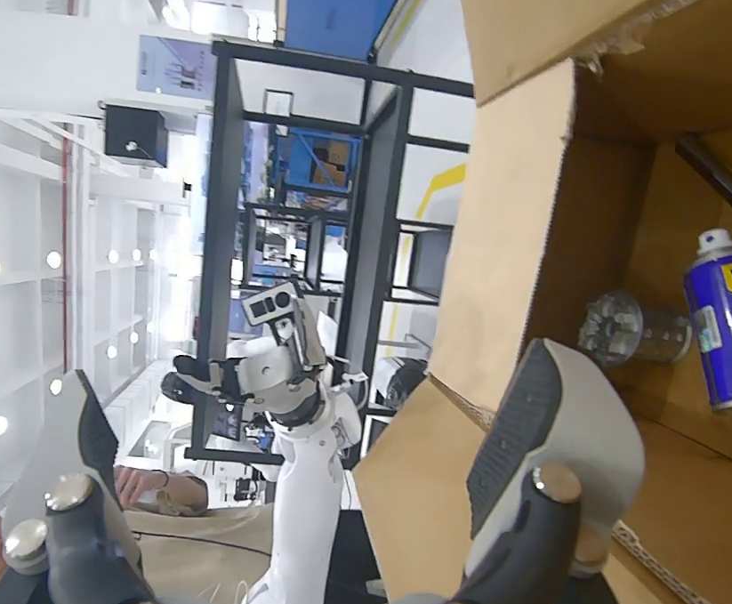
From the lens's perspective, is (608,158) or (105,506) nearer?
(105,506)

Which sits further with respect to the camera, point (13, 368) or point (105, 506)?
point (13, 368)

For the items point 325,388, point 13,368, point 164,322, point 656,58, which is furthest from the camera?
point 164,322

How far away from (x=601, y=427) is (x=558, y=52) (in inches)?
9.81

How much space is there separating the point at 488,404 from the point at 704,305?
151mm

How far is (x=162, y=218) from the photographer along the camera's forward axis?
533.6cm

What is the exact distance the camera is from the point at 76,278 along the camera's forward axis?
4450 mm

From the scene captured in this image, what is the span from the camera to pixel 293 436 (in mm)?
477

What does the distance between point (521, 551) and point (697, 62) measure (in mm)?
279

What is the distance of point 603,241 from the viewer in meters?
0.378

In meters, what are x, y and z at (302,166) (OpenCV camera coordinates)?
(-0.550, -1.120, 3.671)

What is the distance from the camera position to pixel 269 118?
3.781ft

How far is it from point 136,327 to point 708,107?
6265mm

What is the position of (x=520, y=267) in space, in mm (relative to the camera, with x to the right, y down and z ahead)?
(101, -20, 293)

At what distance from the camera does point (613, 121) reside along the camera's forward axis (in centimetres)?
33.1

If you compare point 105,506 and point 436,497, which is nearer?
point 105,506

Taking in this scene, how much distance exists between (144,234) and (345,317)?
5198 mm

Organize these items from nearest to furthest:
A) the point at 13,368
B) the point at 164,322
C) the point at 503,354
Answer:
1. the point at 503,354
2. the point at 13,368
3. the point at 164,322

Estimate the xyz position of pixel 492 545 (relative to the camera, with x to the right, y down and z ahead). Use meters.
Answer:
(0.021, 0.042, 0.073)

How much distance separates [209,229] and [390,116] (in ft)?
1.448

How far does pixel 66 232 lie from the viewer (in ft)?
14.514

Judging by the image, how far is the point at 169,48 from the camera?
3324 millimetres

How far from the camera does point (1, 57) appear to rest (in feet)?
9.675
